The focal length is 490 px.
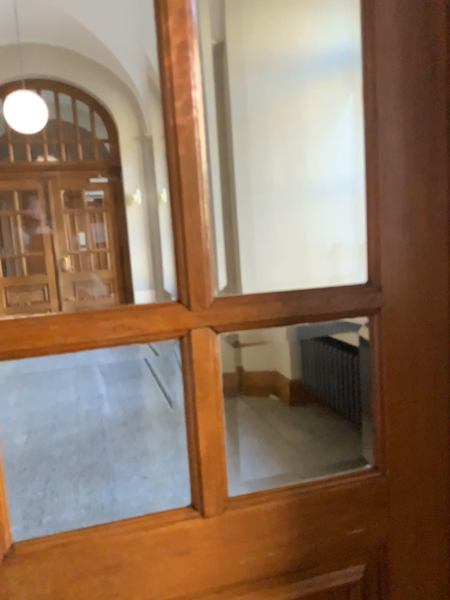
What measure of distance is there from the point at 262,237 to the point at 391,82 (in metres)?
3.67

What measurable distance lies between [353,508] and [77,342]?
24.8 inches

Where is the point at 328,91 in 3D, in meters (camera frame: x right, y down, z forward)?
(0.91, -1.76, 4.27)

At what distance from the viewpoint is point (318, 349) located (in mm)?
3896

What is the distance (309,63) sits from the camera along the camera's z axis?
14.0 feet

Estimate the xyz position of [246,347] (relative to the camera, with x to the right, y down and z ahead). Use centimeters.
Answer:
(22, 52, 477)

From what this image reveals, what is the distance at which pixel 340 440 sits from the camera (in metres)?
3.54

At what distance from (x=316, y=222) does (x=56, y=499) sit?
120 inches

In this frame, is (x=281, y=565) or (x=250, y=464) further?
(x=250, y=464)

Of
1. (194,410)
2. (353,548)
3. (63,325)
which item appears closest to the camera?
(63,325)

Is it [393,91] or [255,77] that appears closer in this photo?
[393,91]

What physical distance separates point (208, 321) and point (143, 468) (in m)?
2.76

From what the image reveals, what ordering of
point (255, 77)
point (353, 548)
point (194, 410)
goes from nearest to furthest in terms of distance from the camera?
point (194, 410), point (353, 548), point (255, 77)

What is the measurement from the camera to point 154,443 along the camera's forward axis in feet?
12.0

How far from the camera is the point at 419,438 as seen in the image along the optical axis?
1.00m

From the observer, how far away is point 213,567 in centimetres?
89

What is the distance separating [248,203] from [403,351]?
12.1 ft

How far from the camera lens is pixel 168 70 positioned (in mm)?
798

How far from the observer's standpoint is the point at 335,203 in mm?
4426

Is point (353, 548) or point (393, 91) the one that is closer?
point (393, 91)

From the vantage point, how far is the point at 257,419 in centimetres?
402

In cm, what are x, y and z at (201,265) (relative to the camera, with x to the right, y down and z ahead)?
(-4, -5, 83)

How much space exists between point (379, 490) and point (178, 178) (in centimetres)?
72
